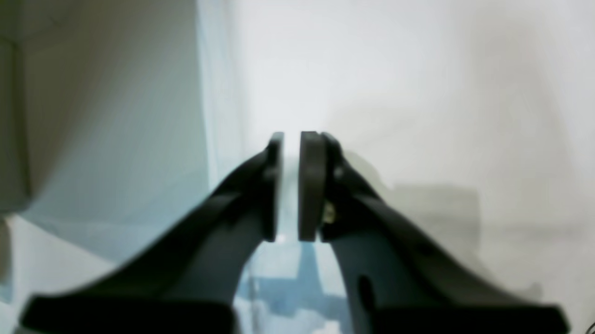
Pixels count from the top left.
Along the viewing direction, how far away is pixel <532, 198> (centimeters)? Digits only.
14.4
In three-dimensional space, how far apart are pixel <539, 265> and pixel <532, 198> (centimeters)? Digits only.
3.8
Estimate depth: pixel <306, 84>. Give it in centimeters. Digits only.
16.4
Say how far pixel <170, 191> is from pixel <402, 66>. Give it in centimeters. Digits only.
17.2
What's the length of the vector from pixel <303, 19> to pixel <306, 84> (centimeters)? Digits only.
4.4
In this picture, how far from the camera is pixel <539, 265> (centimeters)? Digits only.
14.2
